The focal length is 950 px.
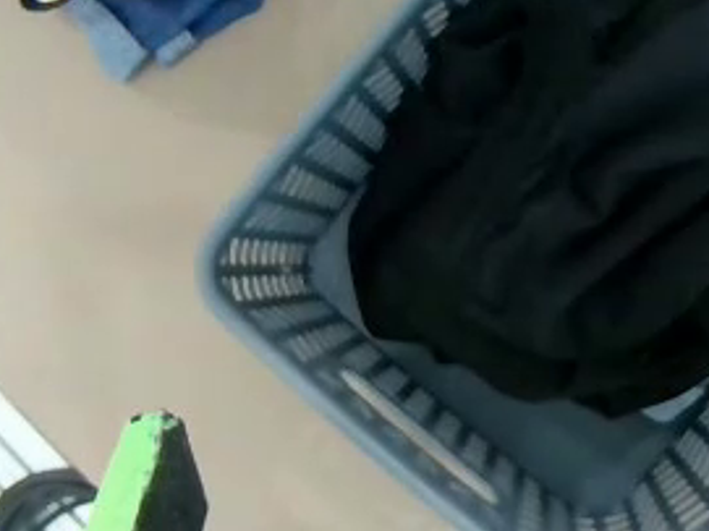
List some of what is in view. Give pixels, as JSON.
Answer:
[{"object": "basket", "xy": [286, 286]}]

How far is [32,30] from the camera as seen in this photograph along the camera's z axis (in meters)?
0.509

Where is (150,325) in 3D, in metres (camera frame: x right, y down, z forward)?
(-0.108, 0.032, 0.495)

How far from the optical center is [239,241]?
1.236 ft

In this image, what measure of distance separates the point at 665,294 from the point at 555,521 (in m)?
0.152

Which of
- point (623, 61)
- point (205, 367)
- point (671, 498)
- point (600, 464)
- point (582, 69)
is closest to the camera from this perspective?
point (623, 61)

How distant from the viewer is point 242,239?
0.374 meters

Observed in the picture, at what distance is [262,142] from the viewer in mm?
484

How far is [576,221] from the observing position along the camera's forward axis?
0.318 m

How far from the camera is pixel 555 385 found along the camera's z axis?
14.25 inches

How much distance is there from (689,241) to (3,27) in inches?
15.74

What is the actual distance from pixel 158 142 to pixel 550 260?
9.79 inches

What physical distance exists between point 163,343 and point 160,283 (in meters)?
0.031

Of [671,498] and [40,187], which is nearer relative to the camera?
[671,498]

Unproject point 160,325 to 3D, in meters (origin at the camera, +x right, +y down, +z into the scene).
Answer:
(-0.102, 0.032, 0.494)

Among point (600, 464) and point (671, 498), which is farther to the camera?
point (600, 464)

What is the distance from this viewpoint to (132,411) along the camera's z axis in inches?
19.60

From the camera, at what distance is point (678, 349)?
13.20 inches
